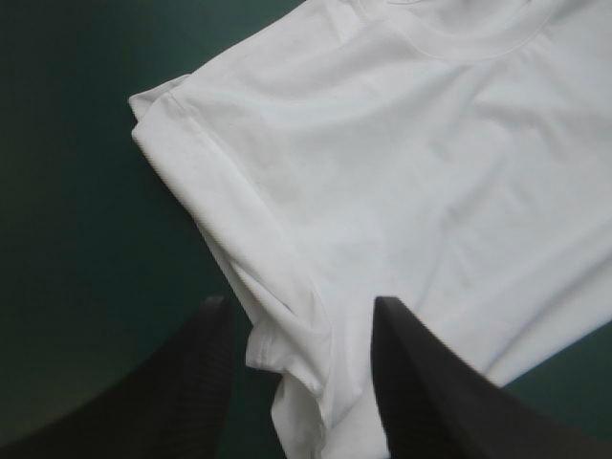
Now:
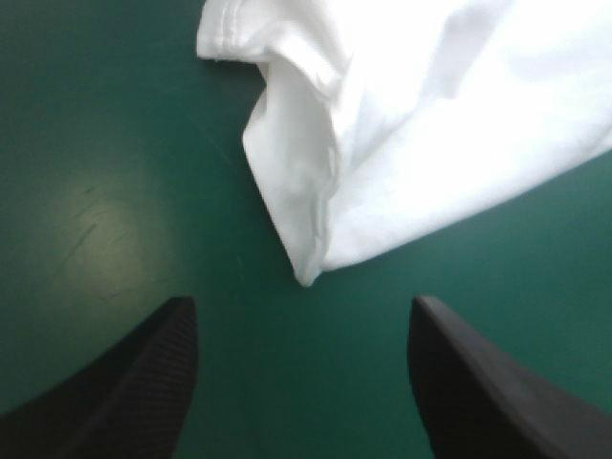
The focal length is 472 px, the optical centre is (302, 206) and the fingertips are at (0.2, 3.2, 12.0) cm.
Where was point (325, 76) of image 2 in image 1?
[315, 385]
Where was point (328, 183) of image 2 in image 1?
[320, 440]
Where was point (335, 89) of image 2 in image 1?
[320, 392]
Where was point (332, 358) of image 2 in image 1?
out of view
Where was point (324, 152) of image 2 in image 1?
[316, 422]
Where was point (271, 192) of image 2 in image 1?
[287, 443]
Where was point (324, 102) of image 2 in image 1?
[315, 399]
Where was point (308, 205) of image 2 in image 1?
[309, 451]
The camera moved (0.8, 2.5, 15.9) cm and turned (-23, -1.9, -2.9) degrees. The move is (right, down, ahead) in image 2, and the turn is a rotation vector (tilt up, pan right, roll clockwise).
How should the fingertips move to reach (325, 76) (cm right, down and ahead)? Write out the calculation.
In image 1: (315, 385)
Lens distortion: small
Corrected for the turn = (315, 385) rotated by (23, 1.9, 2.9) degrees = (326, 189)
Parallax in y = 189 - 76 = 113 px
Pixels from centre = 189 - 206 = -17 px
Depth = (focal length * move down - pixels from centre * move ahead) / parallax = (472 * 2.5 - (-17) * 15.9) / 113 = (1180 - (-270.3)) / 113 = 1450.3 / 113 = 12.8 cm
Right of the camera = (x - centre x) * depth / focal length = (325 - 302) * 12.8 / 472 = 0.6 cm
Down from the camera = (y - centre y) * depth / focal length = (76 - 206) * 12.8 / 472 = -3.5 cm
From the fingertips = (right, down, depth) - fingertips = (0.6, -3.5, 12.8) - (0.2, 3.2, 12.0) = (0.4, -6.7, 0.8) cm
Between the fingers? no
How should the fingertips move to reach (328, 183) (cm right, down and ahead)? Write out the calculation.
In image 1: (320, 440)
Lens distortion: small
Corrected for the turn = (320, 440) rotated by (23, 1.9, 2.9) degrees = (327, 235)
Parallax in y = 235 - 183 = 52 px
Pixels from centre = 235 - 206 = 29 px
Depth = (focal length * move down - pixels from centre * move ahead) / parallax = (472 * 2.5 - 29 * 15.9) / 52 = (1180 - 461.1) / 52 = 718.9 / 52 = 13.8 cm
Right of the camera = (x - centre x) * depth / focal length = (328 - 302) * 13.8 / 472 = 0.8 cm
Down from the camera = (y - centre y) * depth / focal length = (183 - 206) * 13.8 / 472 = -0.7 cm
From the fingertips = (right, down, depth) - fingertips = (0.8, -0.7, 13.8) - (0.2, 3.2, 12.0) = (0.6, -3.9, 1.8) cm
Between the fingers? no
